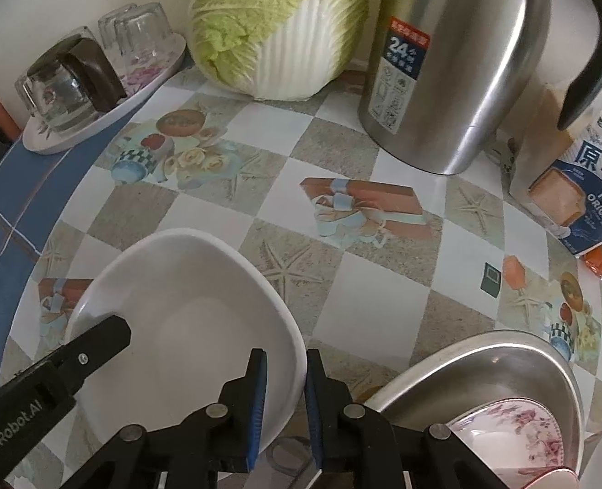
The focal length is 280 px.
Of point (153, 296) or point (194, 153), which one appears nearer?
point (153, 296)

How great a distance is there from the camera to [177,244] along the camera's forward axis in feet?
0.410

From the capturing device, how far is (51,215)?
194 millimetres

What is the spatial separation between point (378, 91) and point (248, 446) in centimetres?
24.3

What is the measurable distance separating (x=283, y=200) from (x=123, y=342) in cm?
14.2

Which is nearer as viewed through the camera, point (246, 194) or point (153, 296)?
point (153, 296)

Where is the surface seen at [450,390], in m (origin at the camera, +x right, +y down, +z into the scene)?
(0.071, 0.064, 0.103)

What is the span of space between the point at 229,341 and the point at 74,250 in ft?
0.535

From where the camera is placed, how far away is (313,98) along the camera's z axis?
0.261 metres

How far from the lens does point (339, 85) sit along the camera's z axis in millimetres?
277

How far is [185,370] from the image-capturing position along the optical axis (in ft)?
0.463

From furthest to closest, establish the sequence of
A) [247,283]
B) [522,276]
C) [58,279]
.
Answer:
[522,276] > [58,279] > [247,283]

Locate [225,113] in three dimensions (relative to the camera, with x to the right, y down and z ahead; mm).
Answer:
(-70, -130, 244)

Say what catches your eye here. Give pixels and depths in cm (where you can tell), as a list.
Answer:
- floral bowl [519,437]
- desk [368,281]: 18.2 cm
- steel basin [482,373]: 10.7 cm

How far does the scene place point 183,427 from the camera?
6.0 cm

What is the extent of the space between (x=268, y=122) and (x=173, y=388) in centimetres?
22.6

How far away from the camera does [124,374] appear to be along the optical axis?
0.119m

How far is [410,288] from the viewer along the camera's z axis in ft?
0.594
